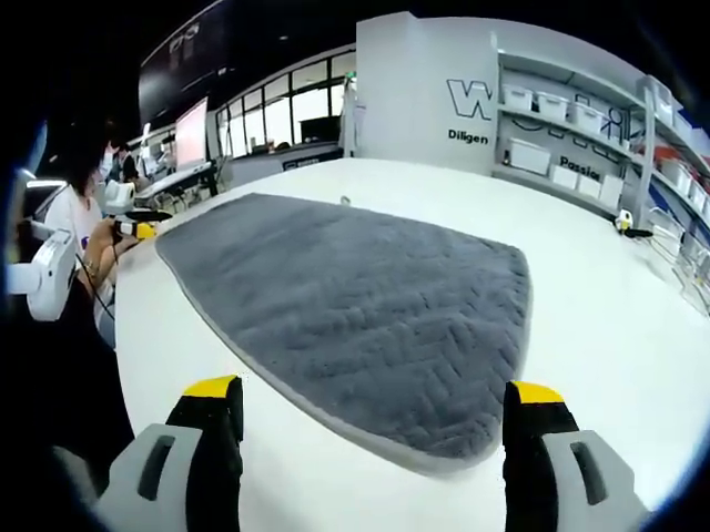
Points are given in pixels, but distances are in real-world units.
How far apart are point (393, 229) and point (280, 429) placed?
31.3 cm

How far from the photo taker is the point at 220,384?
82 millimetres

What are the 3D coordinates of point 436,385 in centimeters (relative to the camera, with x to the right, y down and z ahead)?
(4.9, 7.7, 14.9)

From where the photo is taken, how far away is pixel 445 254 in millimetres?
300

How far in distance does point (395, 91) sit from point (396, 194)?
2548 millimetres

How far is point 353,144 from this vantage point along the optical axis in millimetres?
2448

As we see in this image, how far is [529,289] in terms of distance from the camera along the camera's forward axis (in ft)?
0.763

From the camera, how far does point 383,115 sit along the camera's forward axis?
2.358 m

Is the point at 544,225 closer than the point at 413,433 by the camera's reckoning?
No

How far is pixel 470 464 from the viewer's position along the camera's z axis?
100mm

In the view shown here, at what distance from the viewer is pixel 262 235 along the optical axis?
36.8cm

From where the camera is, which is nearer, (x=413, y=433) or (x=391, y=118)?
(x=413, y=433)

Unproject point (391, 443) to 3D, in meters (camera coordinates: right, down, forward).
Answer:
(0.015, 0.103, 0.117)

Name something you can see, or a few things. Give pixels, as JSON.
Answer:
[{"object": "seated person", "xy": [99, 241]}]

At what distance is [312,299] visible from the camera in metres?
0.233

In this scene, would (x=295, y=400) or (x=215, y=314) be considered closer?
(x=295, y=400)

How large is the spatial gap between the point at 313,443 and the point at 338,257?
0.222m

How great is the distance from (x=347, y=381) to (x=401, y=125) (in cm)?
291.8
